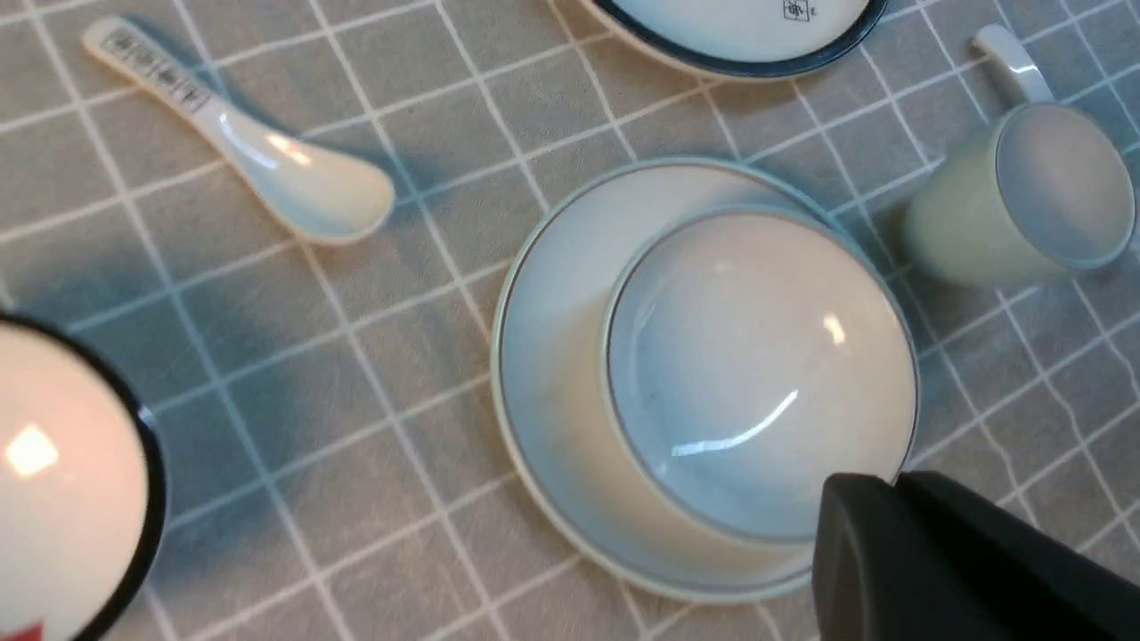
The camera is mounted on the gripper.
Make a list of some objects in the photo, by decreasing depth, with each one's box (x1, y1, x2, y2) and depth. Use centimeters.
white bowl: [598, 207, 917, 558]; 33.1 cm
light green cup: [902, 27, 1136, 288]; 32.2 cm
white plate: [492, 158, 824, 603]; 31.1 cm
white ceramic spoon: [82, 17, 395, 245]; 29.1 cm
white plate: [0, 315, 167, 641]; 23.7 cm

